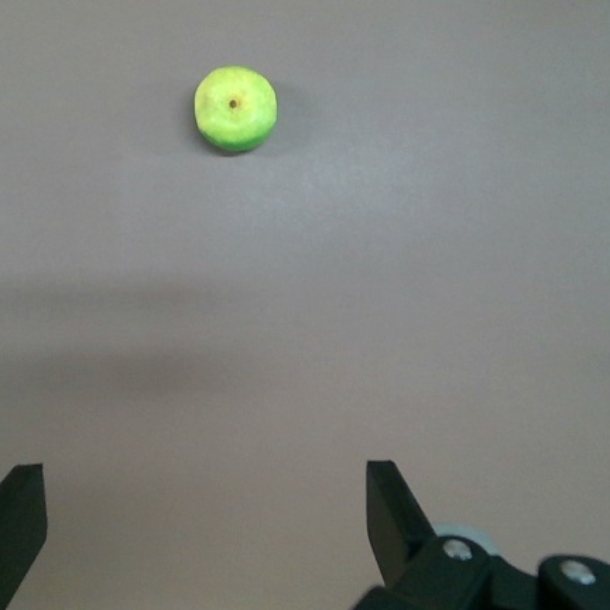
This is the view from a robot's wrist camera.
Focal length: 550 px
Along the direction of approach, how far does the green apple lie ahead of the tips? Answer: Close to 36.6cm.
Tell me the horizontal and vertical moves to align the end effector with the green apple. Answer: Shift 0.7cm right and 17.9cm up.
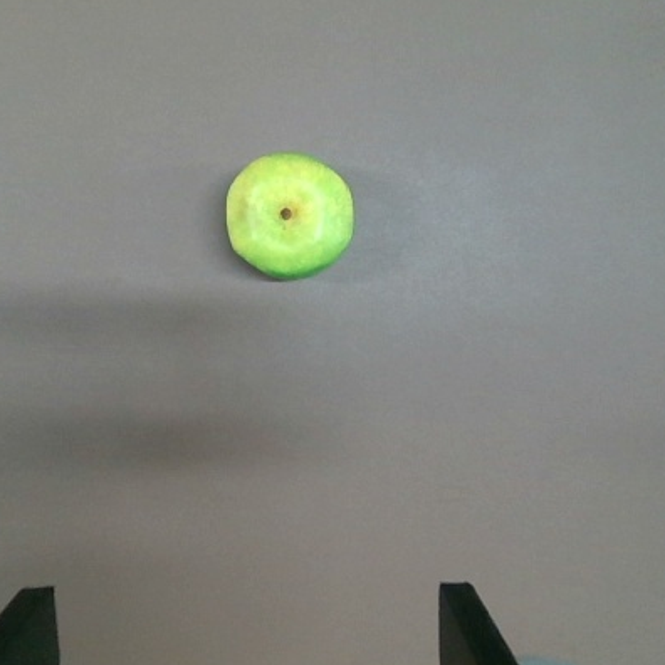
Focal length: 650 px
Along the direction of approach, how far does the green apple lie ahead of the tips? Answer: Close to 23.6cm.
Tell me the horizontal and vertical moves to align the end effector with the green apple. Answer: Shift 1.2cm right and 12.6cm up.
